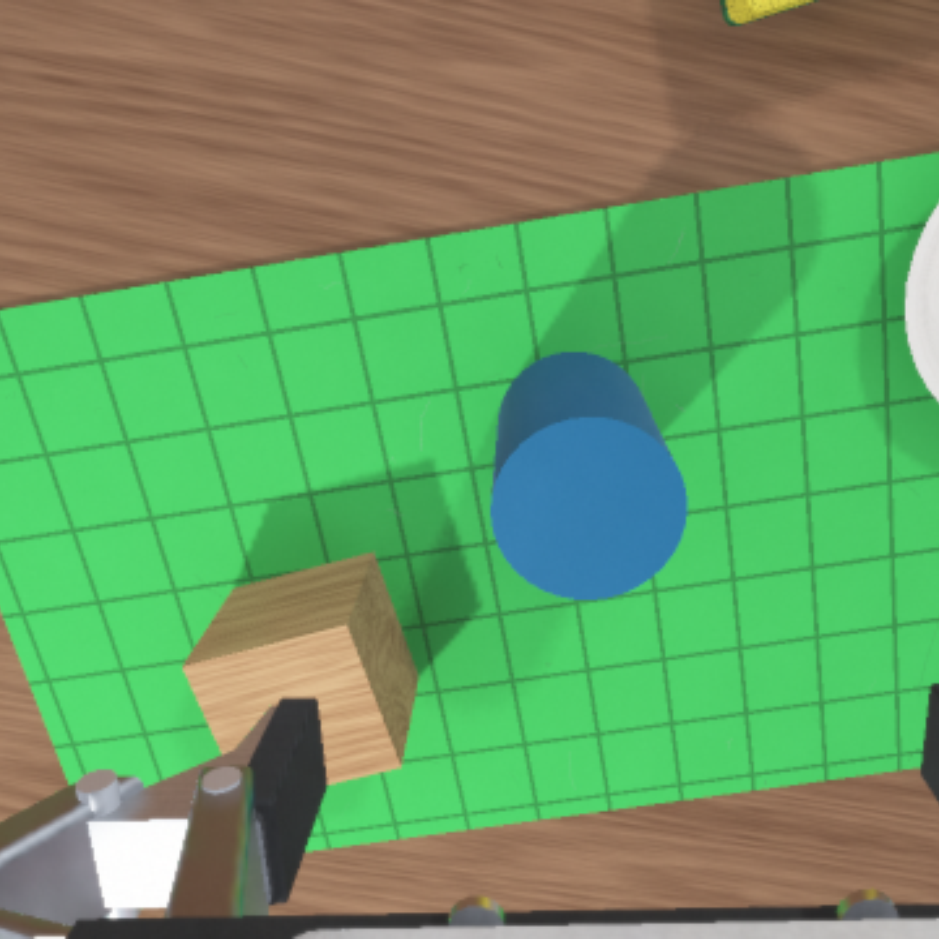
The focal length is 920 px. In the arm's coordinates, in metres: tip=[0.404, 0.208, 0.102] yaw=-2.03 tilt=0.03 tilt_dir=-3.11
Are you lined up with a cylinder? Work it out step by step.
Cylinder: at (582, 481)
Spot straight below the gripper: (581, 501)
Offset right in the image ≈ 0.000 m
Offset up in the image ≈ 0.006 m
Image right, in the arm's axes = (cos(yaw), sin(yaw)) = (cos(-2.03), sin(-2.03)) = (-0.443, -0.896)
Image up, in the arm's axes = (-sin(yaw), cos(yaw)) = (0.896, -0.443)
Move = offset right * image right + offset up * image up = 0.000 * (-0.443, -0.896) + 0.006 * (0.896, -0.443) = (0.005, -0.003) m
Goal = tip + move = (0.404, 0.208) + (0.005, -0.003) = (0.409, 0.205) m
Length of the move = sqrt(0.005^2 + (-0.003)^2) = 0.006 m
Lined up (within 0.02 m)? 0.006 < 0.02, so yes
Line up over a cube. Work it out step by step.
Cube: at (311, 653)
Spot straight below the gripper: (581, 501)
Offset right in the image ≈ -0.075 m
Offset up in the image ≈ -0.052 m
Image right, in the arm's axes = (cos(yaw), sin(yaw)) = (cos(-2.03), sin(-2.03)) = (-0.443, -0.896)
Image up, in the arm's axes = (-sin(yaw), cos(yaw)) = (0.896, -0.443)
Move = offset right * image right + offset up * image up = -0.075 * (-0.443, -0.896) + (-0.052) * (0.896, -0.443) = (-0.013, 0.090) m
Goal = tip + move = (0.404, 0.208) + (-0.013, 0.090) = (0.391, 0.298) m
Length of the move = sqrt((-0.013)^2 + 0.090^2) = 0.091 m
Lined up already (within 0.02 m)? 0.091 >= 0.02, so no
